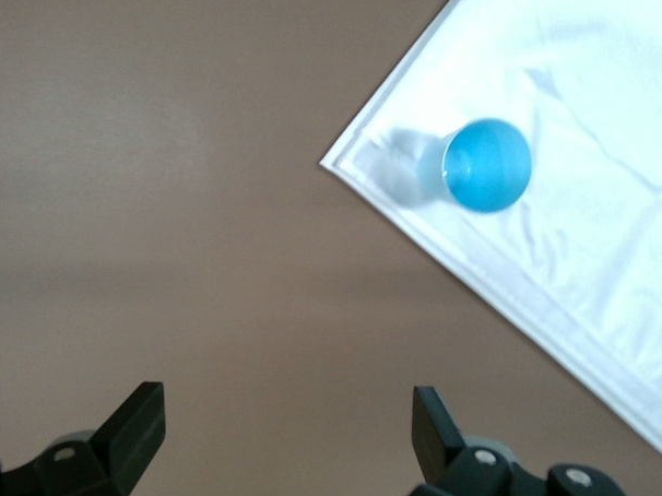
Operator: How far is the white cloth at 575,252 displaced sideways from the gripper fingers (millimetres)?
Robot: 283 millimetres to the right
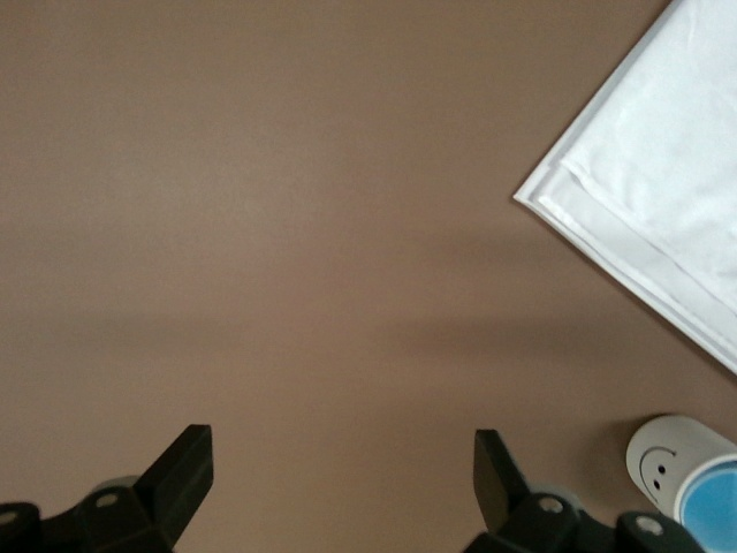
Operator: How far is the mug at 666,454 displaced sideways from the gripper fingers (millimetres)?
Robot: 275 millimetres to the right
